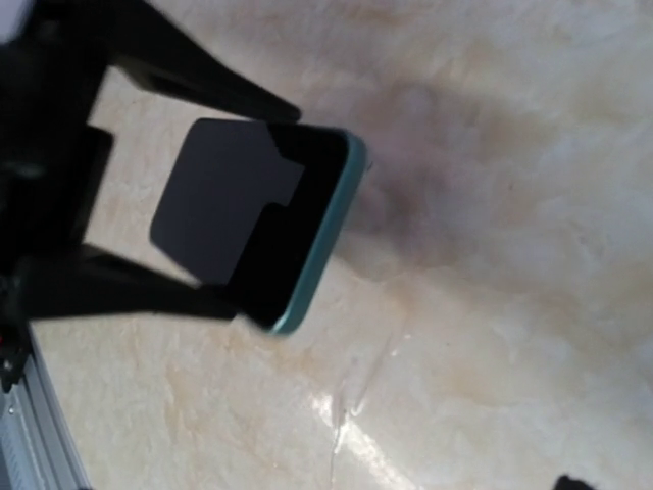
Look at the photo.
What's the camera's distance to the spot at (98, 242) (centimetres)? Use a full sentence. Along the camera's viewing axis, the spot at (98, 242) is 42.8 centimetres out.
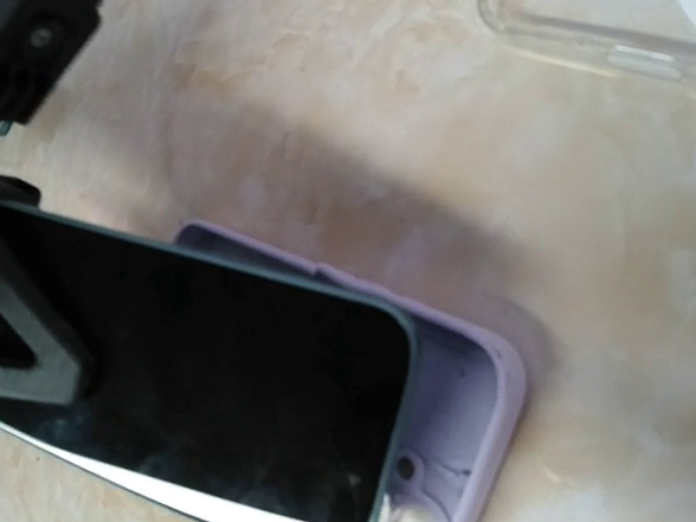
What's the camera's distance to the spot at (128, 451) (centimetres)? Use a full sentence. Along the camera's viewing axis, the spot at (128, 451) is 15.5 centimetres out.
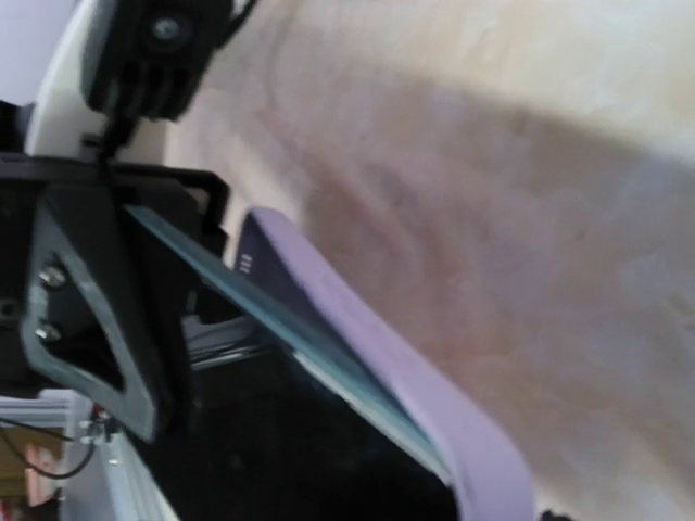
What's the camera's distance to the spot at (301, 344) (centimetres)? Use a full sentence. Along the camera's viewing axis, the spot at (301, 344) is 8.9 centimetres out.
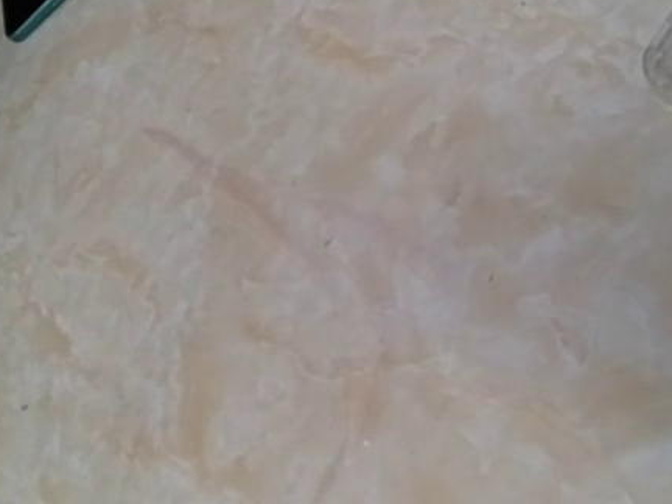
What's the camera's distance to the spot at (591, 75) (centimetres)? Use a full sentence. Along the camera's viewing axis, the spot at (591, 75) is 28.5 centimetres out.
